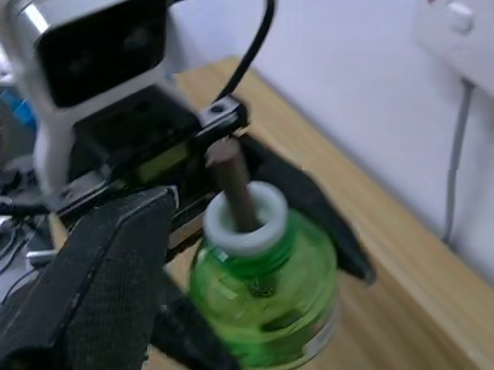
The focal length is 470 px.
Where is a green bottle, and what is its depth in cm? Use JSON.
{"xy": [262, 283], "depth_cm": 12.9}
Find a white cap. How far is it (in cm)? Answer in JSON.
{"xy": [271, 204], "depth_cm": 12.8}
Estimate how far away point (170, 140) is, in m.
0.16
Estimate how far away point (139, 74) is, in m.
0.16
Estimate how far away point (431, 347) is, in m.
0.34
